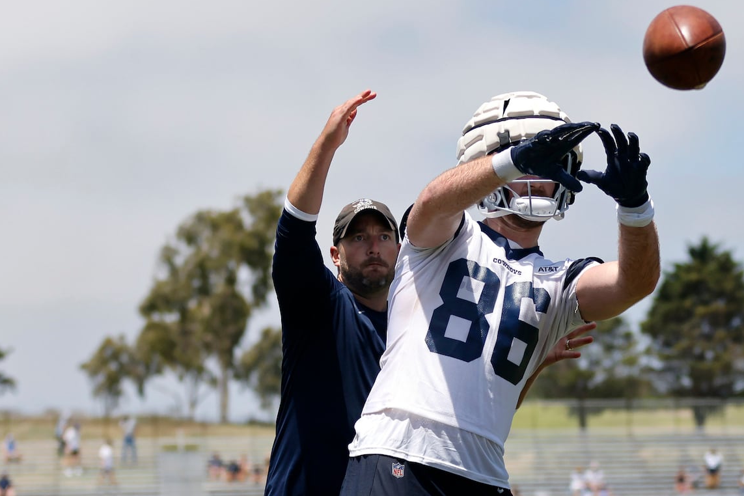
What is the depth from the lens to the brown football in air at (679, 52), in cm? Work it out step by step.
Opposite edges: (684, 4), (684, 90)
Physical span parallel to the image plane ≈ 24.8 cm
Span in the image = 90 - 4 = 86 px
Focal length ≈ 1640 px
Distance from the camera = focal length × physical span / span in the image = 1640 × 24.8 / 86 = 472.9 cm
